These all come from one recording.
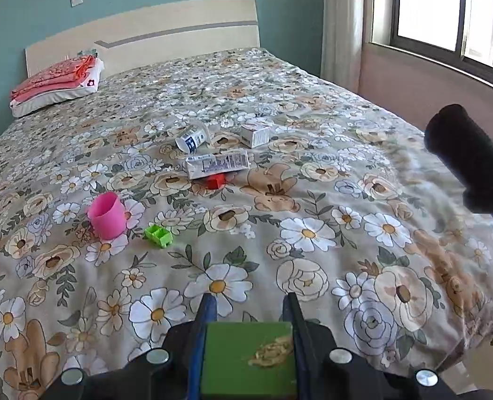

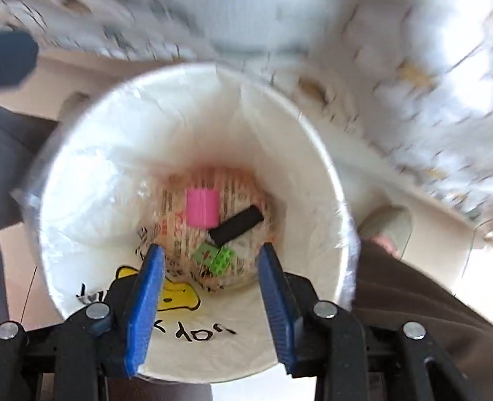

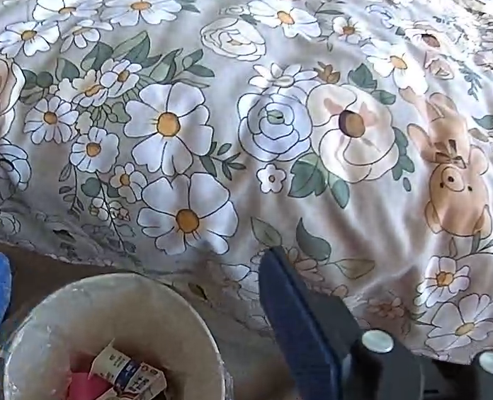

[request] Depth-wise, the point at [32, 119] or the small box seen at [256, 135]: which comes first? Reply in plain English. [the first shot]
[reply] Looking at the point at [32, 119] and the small box seen at [256, 135], the camera sits closer to the small box seen at [256, 135].
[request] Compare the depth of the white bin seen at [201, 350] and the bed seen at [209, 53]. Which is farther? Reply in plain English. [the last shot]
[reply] Comparing how far the white bin seen at [201, 350] and the bed seen at [209, 53] are from the camera, the farther is the white bin.
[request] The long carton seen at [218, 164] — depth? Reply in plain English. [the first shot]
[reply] Relative to the camera, the long carton seen at [218, 164] sits at a depth of 55.2cm.
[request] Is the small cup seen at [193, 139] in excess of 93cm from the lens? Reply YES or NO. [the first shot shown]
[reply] NO
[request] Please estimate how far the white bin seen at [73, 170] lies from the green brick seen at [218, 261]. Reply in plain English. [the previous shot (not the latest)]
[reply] The direct distance between the white bin seen at [73, 170] and the green brick seen at [218, 261] works out to 28.2cm.
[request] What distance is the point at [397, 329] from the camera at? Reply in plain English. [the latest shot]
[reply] The estimated depth of the point at [397, 329] from the camera is 38.1cm.
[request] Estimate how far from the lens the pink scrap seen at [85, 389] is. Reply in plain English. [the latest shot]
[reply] In camera coordinates, the pink scrap seen at [85, 389] has a depth of 59.7cm.
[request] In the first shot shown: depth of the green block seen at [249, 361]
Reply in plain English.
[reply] Relative to the camera, the green block seen at [249, 361] sits at a depth of 8.0cm.
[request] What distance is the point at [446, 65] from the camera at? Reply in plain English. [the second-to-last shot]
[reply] The camera's distance to the point at [446, 65] comes out to 7.7cm.
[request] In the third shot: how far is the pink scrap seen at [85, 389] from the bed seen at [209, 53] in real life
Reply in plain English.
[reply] The 3D distance between the bed seen at [209, 53] and the pink scrap seen at [85, 389] comes to 52.7cm.
